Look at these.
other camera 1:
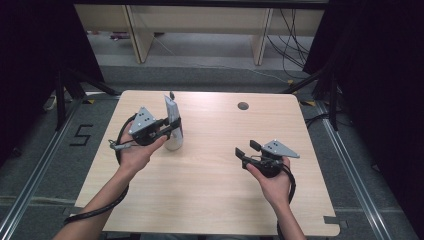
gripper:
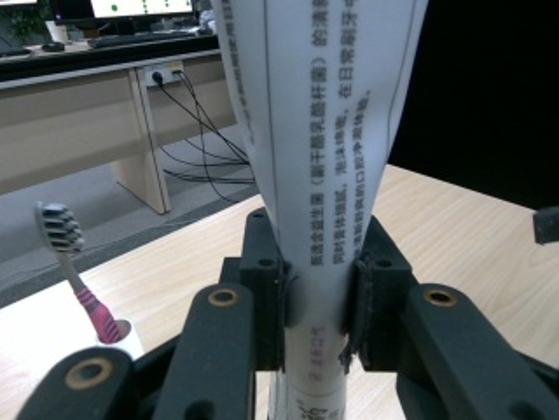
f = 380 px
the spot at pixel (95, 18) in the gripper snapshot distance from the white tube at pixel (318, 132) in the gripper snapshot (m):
1.81
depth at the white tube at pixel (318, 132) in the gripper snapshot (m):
0.06
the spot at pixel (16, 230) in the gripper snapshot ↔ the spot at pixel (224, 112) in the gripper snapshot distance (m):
1.34
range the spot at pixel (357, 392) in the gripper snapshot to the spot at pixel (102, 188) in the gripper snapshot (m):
2.41
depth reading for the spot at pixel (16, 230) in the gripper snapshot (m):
2.07
